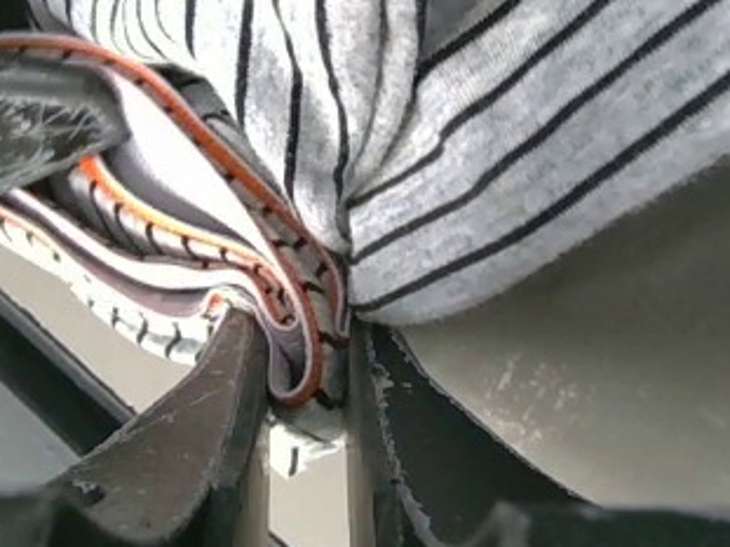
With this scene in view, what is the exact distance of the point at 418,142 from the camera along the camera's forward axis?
0.096 metres

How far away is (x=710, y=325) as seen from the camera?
11.3cm

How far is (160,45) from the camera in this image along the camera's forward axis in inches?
4.51

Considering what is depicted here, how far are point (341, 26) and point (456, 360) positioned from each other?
0.068 meters

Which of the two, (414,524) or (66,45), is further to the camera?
(66,45)

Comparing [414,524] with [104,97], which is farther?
[104,97]

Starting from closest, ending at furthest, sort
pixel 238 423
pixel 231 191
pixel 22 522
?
pixel 22 522
pixel 238 423
pixel 231 191

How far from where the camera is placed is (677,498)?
0.131m

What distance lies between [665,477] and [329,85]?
7.4 cm

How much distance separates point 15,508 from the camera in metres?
0.035

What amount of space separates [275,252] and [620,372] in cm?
4.9

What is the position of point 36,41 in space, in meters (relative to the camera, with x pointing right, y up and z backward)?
(-0.050, 0.035, -0.135)

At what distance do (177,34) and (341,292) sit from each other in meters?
0.039

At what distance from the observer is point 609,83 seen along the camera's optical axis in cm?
7.8

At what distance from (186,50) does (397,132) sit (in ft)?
0.100

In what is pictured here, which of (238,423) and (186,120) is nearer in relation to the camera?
(238,423)

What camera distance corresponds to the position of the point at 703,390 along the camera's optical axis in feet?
0.390

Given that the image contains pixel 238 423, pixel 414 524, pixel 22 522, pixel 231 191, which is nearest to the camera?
pixel 22 522

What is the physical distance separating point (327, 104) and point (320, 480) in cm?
10.8

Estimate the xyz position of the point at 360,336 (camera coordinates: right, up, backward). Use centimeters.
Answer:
(-0.1, -0.8, -12.4)

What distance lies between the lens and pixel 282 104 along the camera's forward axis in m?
0.103

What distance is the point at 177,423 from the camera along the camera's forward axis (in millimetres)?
93

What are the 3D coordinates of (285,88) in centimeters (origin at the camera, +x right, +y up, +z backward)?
(-0.9, 2.1, -10.1)
